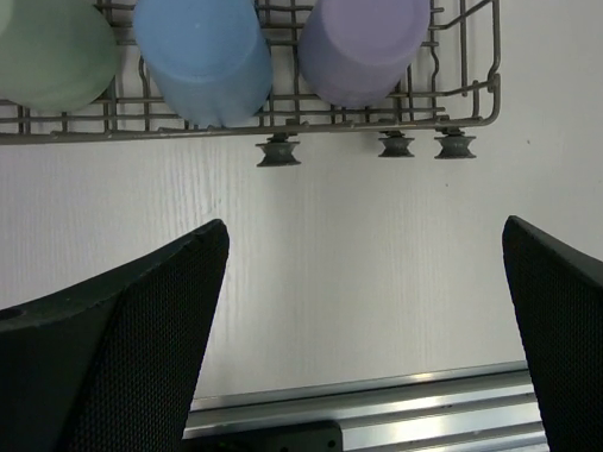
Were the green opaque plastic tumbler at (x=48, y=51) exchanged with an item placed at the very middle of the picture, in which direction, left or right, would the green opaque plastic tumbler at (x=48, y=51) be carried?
Right
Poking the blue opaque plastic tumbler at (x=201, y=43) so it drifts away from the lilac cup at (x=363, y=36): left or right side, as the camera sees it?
Right
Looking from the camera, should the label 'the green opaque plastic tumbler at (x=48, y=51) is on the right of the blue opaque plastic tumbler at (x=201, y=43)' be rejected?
Yes
